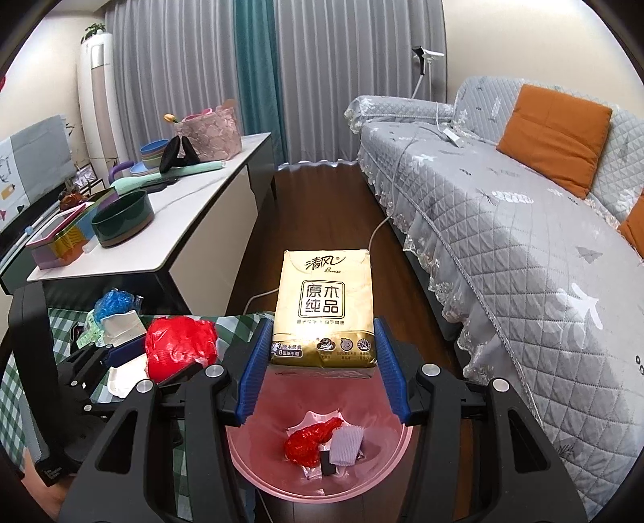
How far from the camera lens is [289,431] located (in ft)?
1.496

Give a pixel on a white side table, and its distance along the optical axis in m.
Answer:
[193,217], 0.401 m

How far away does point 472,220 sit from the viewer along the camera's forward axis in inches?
15.88

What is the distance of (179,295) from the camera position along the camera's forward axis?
0.341 m

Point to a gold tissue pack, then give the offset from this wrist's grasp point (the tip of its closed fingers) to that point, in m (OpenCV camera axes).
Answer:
(326, 310), offset (0.001, -0.014, -0.011)

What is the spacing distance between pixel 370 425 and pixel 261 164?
3.318 feet

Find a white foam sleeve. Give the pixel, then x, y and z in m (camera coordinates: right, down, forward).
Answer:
[346,443], at (0.048, 0.348, 0.388)

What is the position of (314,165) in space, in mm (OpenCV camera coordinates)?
(-59, -848, 2001)

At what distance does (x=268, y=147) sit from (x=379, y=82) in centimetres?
125.7

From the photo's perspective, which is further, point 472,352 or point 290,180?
point 290,180

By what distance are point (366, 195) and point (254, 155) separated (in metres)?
0.780

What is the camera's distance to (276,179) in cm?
176.9

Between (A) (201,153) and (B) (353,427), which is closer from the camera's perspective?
(B) (353,427)

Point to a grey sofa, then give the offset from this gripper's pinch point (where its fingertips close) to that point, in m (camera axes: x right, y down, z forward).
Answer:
(523,225), offset (0.339, -0.101, 0.180)

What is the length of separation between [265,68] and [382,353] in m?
2.078

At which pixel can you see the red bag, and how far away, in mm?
[179, 348], 171 mm

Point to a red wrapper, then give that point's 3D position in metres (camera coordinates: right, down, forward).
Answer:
[308, 441], at (-0.026, 0.352, 0.400)

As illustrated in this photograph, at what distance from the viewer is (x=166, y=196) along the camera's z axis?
1.722 ft

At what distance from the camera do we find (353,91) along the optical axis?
1625 mm

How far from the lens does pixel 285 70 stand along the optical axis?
4.854ft

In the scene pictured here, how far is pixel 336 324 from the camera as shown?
11.3 cm

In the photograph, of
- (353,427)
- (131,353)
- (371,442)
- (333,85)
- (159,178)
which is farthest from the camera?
(333,85)

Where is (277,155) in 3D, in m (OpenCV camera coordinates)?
(-0.365, -0.904, 1.896)
